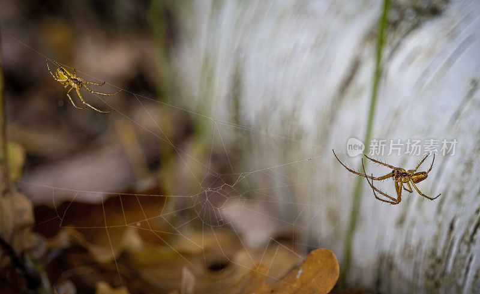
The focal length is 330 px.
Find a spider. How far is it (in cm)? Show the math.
Position in the image: (396, 178)
Endpoints: (336, 159), (440, 194)
Span in pixels = sqrt((440 - 336)**2 + (194 - 159)**2) = 110 px
Actual span ~ 1.9 cm
Depth = focal length * actual span / span in pixels = 330 * 1.9 / 110 = 5.7 cm
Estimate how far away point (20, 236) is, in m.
0.07
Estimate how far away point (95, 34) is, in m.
0.07
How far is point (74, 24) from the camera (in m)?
0.07
